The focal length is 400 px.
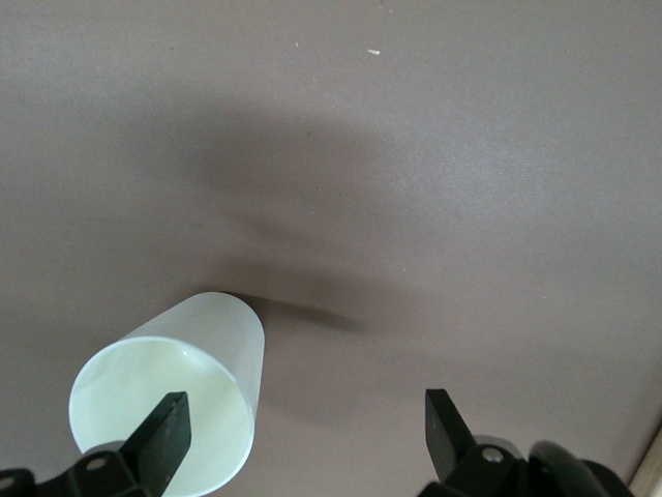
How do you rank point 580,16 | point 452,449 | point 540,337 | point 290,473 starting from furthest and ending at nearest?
point 290,473
point 540,337
point 580,16
point 452,449

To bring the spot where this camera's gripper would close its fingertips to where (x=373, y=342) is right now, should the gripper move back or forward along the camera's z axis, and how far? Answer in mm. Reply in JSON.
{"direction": "forward", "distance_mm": 71}

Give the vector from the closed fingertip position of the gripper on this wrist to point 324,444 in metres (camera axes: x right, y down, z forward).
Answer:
(0.005, 0.063, 0.089)

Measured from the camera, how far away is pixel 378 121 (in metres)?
0.207

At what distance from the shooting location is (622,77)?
19.6 centimetres

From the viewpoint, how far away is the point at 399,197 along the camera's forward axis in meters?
0.215

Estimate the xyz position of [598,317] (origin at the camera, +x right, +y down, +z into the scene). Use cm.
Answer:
(15.0, 3.8, 22.5)

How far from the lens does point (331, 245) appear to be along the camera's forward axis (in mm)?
223

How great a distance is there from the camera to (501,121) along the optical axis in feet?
0.669

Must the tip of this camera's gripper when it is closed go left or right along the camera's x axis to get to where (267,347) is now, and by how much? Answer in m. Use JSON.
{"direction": "left", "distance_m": 0.029}

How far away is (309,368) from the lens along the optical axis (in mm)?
241

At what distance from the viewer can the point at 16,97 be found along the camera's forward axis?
213mm

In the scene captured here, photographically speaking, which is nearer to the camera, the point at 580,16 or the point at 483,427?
the point at 580,16

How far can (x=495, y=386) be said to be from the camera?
238 mm

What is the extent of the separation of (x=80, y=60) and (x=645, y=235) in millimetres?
314

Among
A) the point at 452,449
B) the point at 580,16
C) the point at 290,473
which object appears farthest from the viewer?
the point at 290,473

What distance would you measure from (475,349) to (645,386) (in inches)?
4.06

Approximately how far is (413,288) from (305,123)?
10.7 cm

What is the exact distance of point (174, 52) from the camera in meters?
0.204

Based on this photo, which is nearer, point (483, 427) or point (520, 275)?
point (520, 275)

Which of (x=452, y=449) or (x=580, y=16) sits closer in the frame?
(x=452, y=449)

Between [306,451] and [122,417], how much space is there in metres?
0.118

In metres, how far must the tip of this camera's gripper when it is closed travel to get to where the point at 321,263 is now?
0.081

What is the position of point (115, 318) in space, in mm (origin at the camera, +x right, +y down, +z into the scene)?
(-132, 41, 240)

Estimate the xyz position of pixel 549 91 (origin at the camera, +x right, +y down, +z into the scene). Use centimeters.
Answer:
(10.9, -8.0, 20.0)

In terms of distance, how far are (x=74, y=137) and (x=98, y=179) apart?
0.025 m

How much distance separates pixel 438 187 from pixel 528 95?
63 millimetres
